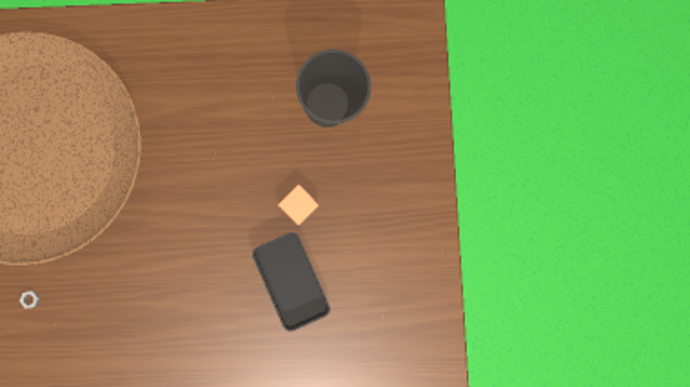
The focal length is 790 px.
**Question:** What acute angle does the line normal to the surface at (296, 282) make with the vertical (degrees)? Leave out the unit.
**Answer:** 0

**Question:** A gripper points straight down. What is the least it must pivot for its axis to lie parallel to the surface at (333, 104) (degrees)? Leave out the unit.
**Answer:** 90

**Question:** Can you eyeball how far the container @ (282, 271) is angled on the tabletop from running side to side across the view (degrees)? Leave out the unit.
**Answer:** 66

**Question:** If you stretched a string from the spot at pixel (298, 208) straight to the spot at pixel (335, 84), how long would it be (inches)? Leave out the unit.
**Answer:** 5.4

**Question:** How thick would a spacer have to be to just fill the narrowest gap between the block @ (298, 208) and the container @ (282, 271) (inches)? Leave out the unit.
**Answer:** 0.3

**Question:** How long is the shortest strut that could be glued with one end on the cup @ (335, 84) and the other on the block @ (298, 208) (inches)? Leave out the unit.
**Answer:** 2.5

